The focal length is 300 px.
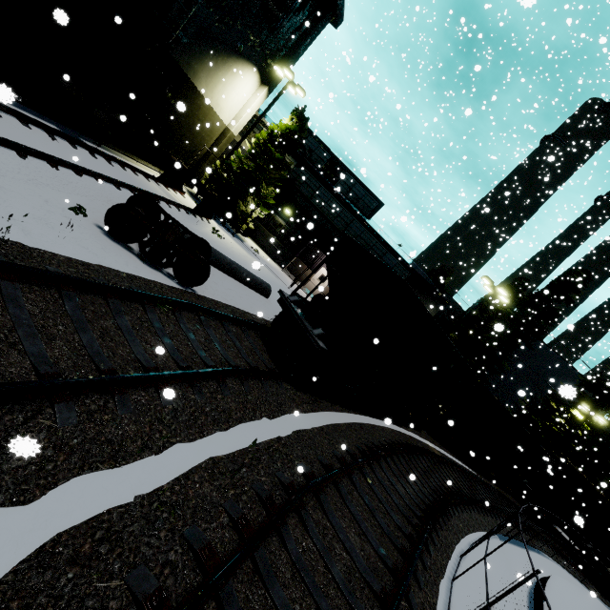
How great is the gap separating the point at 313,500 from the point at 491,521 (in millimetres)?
13534

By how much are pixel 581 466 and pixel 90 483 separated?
129 ft

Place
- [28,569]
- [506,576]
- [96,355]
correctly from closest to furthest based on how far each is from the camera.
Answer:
[28,569] < [96,355] < [506,576]

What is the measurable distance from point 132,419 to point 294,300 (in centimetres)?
639

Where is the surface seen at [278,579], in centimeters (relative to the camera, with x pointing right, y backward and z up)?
(-34, -395, -356)

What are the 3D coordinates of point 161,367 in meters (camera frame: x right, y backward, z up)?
(-2.51, -5.33, -1.09)

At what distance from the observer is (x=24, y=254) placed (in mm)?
5008

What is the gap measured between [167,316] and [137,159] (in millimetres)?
14281

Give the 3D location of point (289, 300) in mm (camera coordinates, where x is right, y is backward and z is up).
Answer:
(-513, -9945, 140)

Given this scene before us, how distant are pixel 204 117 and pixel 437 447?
2452cm

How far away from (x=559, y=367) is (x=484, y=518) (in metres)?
28.1

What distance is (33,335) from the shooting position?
3.96 metres

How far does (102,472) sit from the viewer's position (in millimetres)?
3443

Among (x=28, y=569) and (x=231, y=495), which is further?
(x=231, y=495)

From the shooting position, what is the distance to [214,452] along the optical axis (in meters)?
4.92

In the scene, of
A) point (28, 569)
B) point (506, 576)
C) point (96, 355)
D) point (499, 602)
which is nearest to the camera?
point (28, 569)

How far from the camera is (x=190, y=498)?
393 centimetres

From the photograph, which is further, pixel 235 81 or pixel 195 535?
pixel 235 81

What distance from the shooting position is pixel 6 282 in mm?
4188

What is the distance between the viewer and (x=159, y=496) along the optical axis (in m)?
3.70

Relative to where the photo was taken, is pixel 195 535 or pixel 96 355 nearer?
pixel 195 535

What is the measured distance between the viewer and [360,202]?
28.0m

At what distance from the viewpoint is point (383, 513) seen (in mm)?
7266
